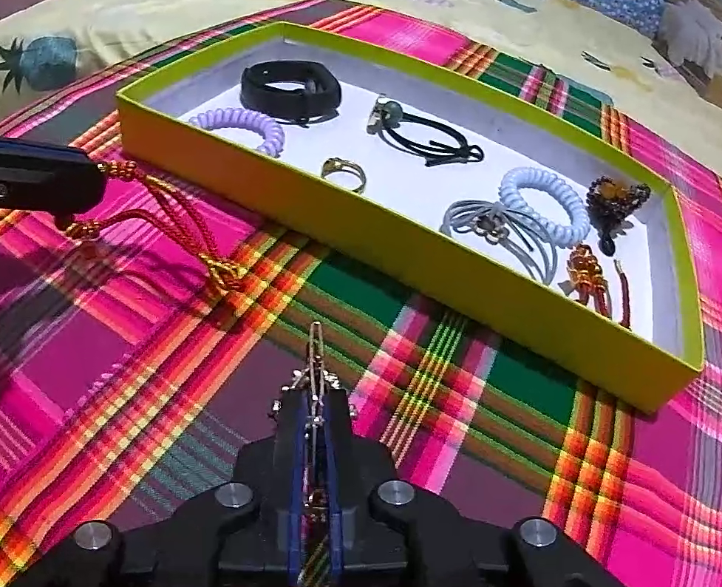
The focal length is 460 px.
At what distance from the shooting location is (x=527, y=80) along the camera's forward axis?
364 millimetres

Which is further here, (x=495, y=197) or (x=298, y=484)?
(x=495, y=197)

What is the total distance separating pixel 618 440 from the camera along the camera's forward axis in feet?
0.488

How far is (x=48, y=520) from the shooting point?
9.4 centimetres

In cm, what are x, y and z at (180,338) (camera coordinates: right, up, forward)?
(-6.1, -1.5, 14.5)

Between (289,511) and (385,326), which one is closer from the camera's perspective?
(289,511)

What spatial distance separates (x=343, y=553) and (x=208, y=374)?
0.086 metres

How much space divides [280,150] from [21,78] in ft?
1.903

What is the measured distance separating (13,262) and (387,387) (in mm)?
158

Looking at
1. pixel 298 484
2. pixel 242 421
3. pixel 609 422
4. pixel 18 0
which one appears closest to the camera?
pixel 298 484

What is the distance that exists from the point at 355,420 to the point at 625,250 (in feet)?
0.604

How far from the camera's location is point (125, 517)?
10.3 cm

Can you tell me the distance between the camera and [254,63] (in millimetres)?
267

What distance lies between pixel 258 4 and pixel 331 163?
0.562 metres

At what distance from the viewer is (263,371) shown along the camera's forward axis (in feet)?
0.472

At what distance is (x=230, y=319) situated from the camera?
154 mm

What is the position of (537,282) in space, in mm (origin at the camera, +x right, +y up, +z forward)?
(60, 3, 145)

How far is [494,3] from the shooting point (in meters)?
0.935

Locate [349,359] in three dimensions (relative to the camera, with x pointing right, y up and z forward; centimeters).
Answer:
(-0.4, -2.2, 15.3)

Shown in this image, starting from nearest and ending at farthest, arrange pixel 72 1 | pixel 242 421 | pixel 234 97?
1. pixel 242 421
2. pixel 234 97
3. pixel 72 1

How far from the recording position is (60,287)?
0.146 metres

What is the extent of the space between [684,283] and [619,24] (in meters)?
1.532

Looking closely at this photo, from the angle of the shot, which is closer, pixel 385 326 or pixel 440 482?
pixel 440 482
